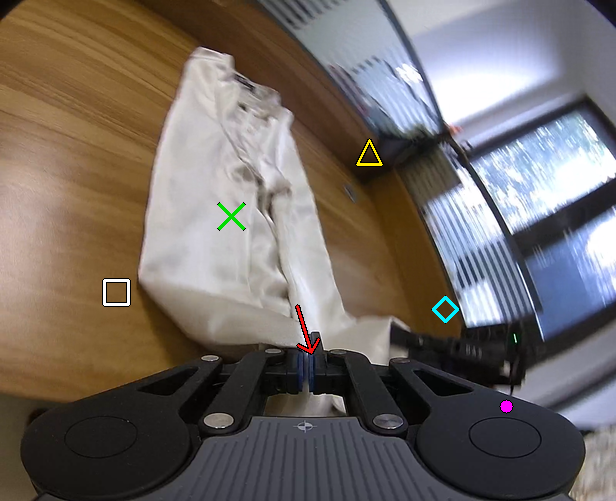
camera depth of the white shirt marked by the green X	0.252 m
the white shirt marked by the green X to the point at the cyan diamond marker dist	0.639 m
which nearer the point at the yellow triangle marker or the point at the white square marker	the point at the white square marker
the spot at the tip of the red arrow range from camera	0.115 m
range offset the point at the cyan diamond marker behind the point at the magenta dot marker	0.630 m
